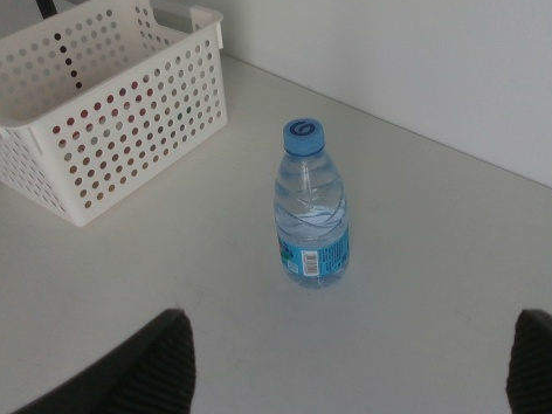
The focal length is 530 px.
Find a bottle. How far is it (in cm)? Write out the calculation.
Pixel: (309, 190)
Edge pixels: (274, 206), (345, 200)
Span in the image = √((345 − 274)² + (206 − 200)²) = 71 px
Real span ≈ 6.0 cm
Depth = focal length × real span / span in the image = 530 × 6.0 / 71 = 44.8 cm
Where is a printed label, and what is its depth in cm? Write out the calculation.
Pixel: (309, 262)
Edge pixels: (281, 258), (349, 251)
Span in the image = √((349 − 281)² + (258 − 251)²) = 68 px
Real span ≈ 6.3 cm
Depth = focal length × real span / span in the image = 530 × 6.3 / 68 = 49.1 cm
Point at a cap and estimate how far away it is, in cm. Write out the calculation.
Pixel: (304, 129)
Edge pixels: (285, 139), (323, 135)
Span in the image = √((323 − 285)² + (139 − 135)²) = 38 px
Real span ≈ 2.9 cm
Depth = focal length × real span / span in the image = 530 × 2.9 / 38 = 40.4 cm
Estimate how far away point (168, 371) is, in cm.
10.2
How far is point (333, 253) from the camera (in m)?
0.464
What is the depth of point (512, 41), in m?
0.505
